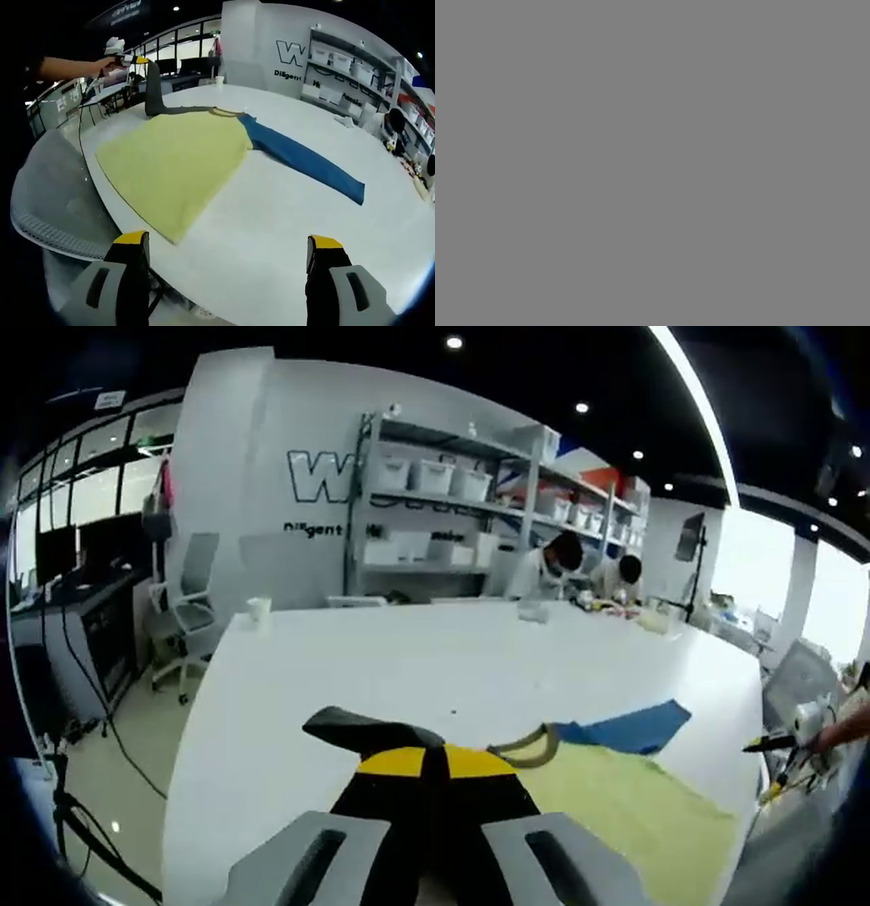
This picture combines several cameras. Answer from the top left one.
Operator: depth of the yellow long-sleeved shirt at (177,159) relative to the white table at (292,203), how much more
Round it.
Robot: approximately 7cm
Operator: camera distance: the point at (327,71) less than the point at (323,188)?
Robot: no
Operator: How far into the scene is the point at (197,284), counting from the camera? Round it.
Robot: approximately 12cm
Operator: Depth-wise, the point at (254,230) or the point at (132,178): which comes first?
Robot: the point at (254,230)
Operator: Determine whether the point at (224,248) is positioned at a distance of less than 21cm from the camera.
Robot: yes
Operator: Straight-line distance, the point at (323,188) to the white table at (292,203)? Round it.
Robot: approximately 9cm
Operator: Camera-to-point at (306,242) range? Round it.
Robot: approximately 15cm
